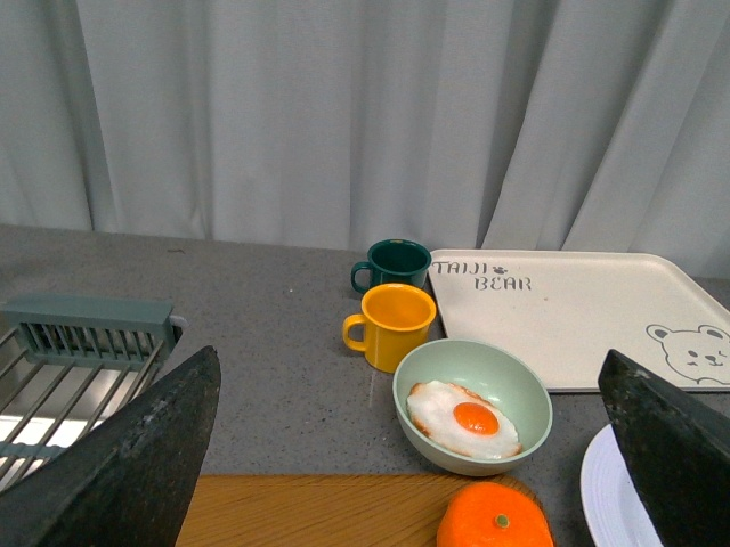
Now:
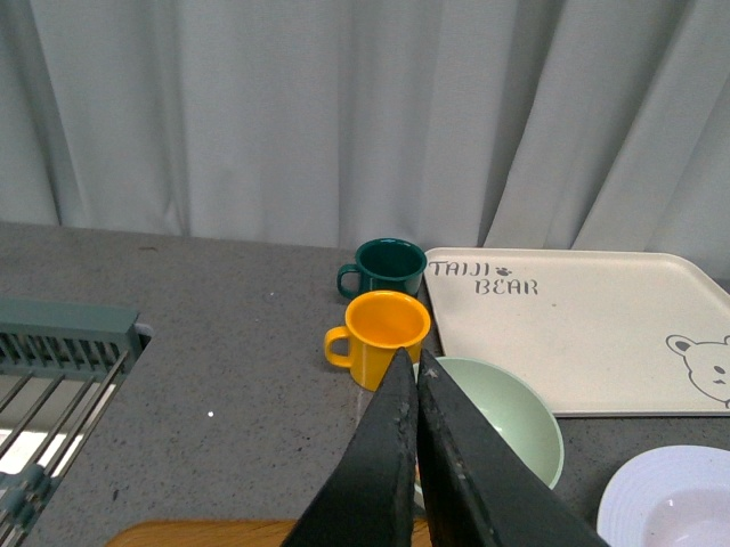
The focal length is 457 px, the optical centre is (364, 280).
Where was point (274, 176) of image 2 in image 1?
[292, 184]
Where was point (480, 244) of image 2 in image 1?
[478, 246]
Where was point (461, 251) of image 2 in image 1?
[461, 252]
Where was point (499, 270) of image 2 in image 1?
[495, 269]
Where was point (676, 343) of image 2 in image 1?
[655, 331]
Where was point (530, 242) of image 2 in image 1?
[524, 243]
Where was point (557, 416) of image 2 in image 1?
[549, 391]
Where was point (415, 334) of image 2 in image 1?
[423, 319]
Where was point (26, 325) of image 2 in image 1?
[73, 317]
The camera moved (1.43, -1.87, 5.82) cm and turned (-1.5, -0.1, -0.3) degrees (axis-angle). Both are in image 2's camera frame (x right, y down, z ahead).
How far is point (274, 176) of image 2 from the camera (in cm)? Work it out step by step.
Same point in image 1: (292, 184)
Lens distortion: small
Corrected for the turn = (292, 184) rotated by (1.5, 0.1, 0.3) degrees = (293, 171)
Parallax in x = 293 - 274 = 19 px
Pixels from centre = 293 - 364 = -71 px
Depth = (focal length · move right - pixels from centre · move ahead) / parallax = (457 · 1.43 - (-71) · 5.82) / 19 = (653.51 - (-413.22)) / 19 = 1066.73 / 19 = 56.1 cm
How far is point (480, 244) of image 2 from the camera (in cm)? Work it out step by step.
Same point in image 1: (478, 246)
Lens distortion: small
Corrected for the turn = (478, 246) rotated by (1.5, 0.1, 0.3) degrees = (479, 235)
Parallax in y = 235 - 244 = -9 px, too small to triangulate
Depth by eye ≈ 62.9 cm
